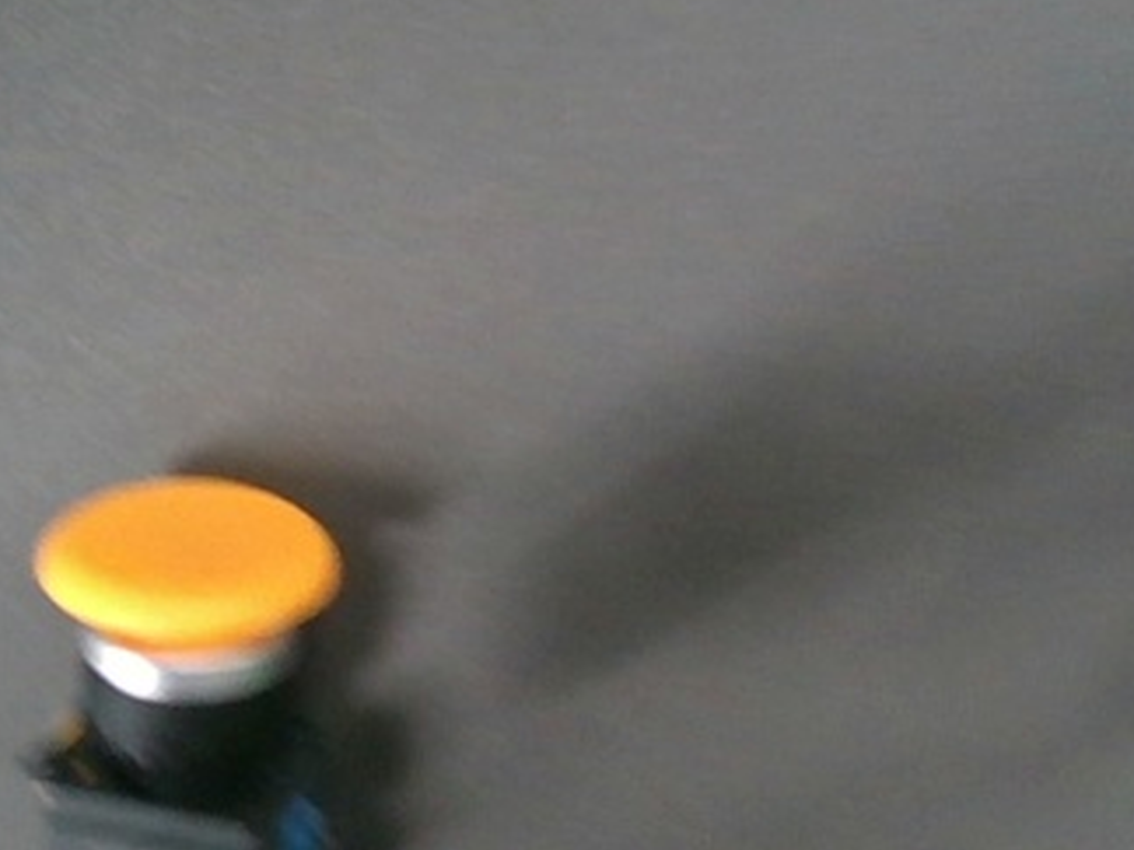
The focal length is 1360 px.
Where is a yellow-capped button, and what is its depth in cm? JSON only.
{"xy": [159, 564], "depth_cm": 18.2}
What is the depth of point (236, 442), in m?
0.205
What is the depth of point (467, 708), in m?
0.215
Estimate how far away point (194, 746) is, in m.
0.191
